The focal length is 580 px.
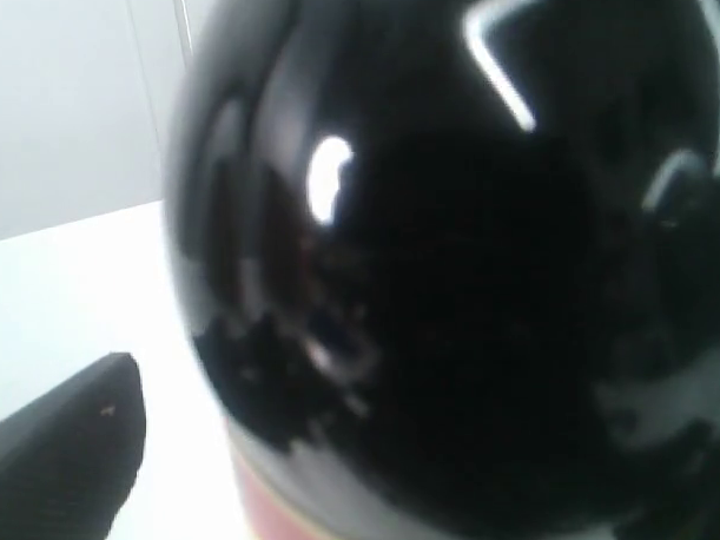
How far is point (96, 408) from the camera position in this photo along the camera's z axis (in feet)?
0.330

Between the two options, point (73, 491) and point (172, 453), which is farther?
point (172, 453)

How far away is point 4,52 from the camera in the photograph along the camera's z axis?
646mm

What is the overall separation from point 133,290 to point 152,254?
0.120ft

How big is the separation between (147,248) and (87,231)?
48mm

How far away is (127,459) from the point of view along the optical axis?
0.373ft

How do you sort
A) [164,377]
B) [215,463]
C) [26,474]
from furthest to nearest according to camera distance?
[164,377] → [215,463] → [26,474]

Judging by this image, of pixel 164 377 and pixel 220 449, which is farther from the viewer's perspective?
pixel 164 377

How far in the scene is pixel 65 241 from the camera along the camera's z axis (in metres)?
0.358

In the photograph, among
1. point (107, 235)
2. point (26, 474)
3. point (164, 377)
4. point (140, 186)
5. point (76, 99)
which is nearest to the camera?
point (26, 474)

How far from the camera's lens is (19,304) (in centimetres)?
30.6

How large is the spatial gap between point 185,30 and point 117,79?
10.6 cm

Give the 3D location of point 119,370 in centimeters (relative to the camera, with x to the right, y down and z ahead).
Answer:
(-4.4, 1.8, 10.8)

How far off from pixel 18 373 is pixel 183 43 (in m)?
0.584

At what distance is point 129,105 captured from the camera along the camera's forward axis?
29.29 inches

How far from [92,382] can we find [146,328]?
19.7cm

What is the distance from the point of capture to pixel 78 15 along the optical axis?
663 millimetres

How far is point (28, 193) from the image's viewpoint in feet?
2.428

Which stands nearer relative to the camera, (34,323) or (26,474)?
(26,474)

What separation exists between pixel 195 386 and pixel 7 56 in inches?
23.22

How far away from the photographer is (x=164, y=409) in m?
0.245

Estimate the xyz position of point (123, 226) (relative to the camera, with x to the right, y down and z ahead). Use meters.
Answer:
(-0.152, -0.028, 0.372)

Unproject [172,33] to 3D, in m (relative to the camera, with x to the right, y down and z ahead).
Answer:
(-0.237, -0.299, 0.724)
